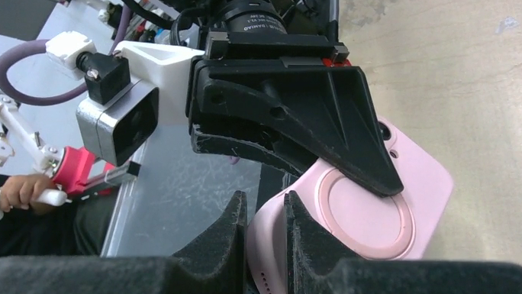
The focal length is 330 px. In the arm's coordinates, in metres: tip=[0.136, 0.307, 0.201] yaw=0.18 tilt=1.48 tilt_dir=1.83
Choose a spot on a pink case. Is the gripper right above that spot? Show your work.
Pink case: at (385, 226)
Going straight down, the gripper lands at: (432, 270)
Offset right in the image ≈ 0.022 m (as if seen from straight overhead; perspective puts the point's pixel left of the landing spot)
Offset up in the image ≈ -0.002 m
Image right, in the arm's axes = (cos(yaw), sin(yaw)) = (cos(0.18), sin(0.18)) = (0.984, 0.179)
Image up, in the arm's axes = (-sin(yaw), cos(yaw)) = (-0.179, 0.984)
Move = offset right · image right + offset up · image up = 0.022 · (0.984, 0.179) + (-0.002) · (-0.179, 0.984) = (0.022, 0.002) m
Goal = tip + move = (0.136, 0.307) + (0.022, 0.002) = (0.158, 0.309) m
Length of the move = √(0.022² + 0.002²) = 0.022 m
Lined up (within 0.02 m)? 0.022 ≥ 0.02, so no
